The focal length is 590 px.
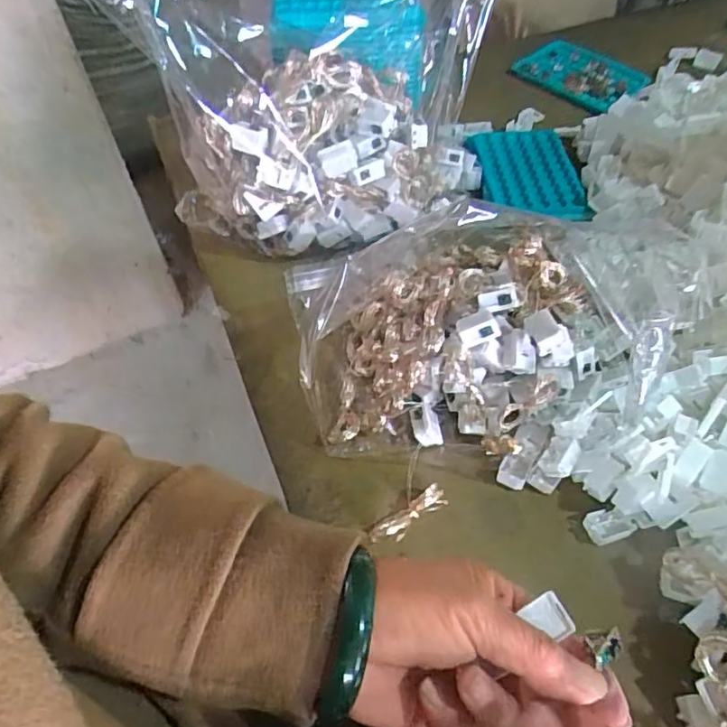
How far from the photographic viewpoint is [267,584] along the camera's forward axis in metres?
0.245

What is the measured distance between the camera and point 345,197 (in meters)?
0.444

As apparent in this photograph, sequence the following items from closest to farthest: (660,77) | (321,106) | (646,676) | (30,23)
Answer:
(646,676) < (321,106) < (660,77) < (30,23)

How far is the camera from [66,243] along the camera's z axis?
105.7cm

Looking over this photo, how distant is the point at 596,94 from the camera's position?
0.626 metres

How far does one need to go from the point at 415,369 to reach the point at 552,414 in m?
0.101

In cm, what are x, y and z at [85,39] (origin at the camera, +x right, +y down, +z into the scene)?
(-55.7, -65.0, 117.3)

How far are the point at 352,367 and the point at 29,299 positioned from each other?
3.181ft

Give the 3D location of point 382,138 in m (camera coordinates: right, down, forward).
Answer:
(0.014, -0.169, 0.440)

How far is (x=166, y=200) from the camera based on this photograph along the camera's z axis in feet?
4.840

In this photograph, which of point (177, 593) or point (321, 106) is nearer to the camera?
point (177, 593)

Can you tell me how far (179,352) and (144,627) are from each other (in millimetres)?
1097

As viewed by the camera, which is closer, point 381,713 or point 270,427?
point 381,713

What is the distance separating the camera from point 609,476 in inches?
14.19

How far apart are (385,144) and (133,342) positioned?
98.5 centimetres

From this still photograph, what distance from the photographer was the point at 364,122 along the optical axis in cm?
43.3

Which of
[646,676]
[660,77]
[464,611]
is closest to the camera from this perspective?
[464,611]

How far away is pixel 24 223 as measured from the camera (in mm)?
1004

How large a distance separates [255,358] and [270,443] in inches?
2.74

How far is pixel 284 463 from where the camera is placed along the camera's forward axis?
392 mm

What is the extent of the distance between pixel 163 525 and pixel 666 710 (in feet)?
0.896

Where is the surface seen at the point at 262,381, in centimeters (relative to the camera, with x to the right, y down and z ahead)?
(-7.3, 1.3, 42.2)

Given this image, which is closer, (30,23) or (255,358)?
(255,358)
